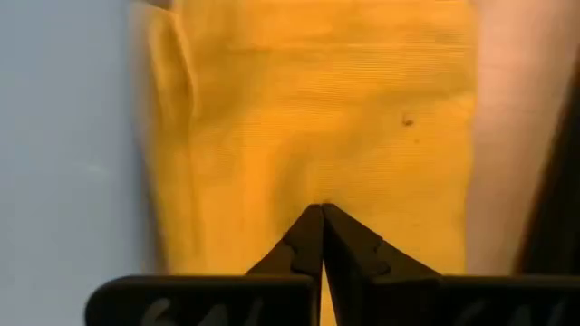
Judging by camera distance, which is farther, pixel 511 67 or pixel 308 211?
pixel 511 67

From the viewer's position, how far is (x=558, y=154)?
0.138 m

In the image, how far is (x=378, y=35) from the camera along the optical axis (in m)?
0.121

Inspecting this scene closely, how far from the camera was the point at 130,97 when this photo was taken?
12.3cm

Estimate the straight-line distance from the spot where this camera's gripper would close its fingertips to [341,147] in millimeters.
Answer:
32

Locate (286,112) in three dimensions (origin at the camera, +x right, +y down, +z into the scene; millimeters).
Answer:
(-2, -21, 122)

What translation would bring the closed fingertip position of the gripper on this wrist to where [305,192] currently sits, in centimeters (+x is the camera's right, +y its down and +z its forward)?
(-0.4, -0.6, 1.7)

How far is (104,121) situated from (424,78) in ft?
0.456

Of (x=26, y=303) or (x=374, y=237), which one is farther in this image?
(x=26, y=303)

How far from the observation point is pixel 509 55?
12.9 cm

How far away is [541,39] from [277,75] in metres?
0.119

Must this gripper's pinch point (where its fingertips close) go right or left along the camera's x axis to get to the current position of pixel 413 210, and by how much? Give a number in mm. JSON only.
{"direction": "right", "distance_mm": 44}

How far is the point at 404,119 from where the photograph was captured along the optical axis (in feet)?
0.412

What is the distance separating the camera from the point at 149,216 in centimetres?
13.5

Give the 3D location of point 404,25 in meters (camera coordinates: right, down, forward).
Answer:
(0.047, -0.058, 0.121)

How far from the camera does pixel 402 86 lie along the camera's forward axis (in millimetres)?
124

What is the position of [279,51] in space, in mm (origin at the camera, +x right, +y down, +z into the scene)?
(-5, -46, 119)

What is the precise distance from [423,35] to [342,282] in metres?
0.105

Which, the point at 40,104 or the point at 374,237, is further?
the point at 40,104

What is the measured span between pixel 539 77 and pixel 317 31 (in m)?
0.104

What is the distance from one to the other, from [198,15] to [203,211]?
0.080 meters

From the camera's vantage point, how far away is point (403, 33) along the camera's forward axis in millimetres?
121

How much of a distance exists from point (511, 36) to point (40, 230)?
23.0 centimetres

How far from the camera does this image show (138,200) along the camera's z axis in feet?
0.441

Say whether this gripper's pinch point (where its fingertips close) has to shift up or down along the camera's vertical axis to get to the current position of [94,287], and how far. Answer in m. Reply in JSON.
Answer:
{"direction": "down", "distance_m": 0.042}
